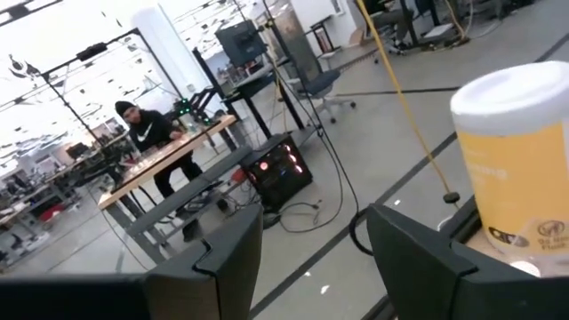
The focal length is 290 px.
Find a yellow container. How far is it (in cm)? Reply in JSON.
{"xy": [510, 106], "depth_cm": 26.7}
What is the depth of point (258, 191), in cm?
246.2
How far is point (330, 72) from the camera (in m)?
3.618
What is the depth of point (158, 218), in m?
2.318
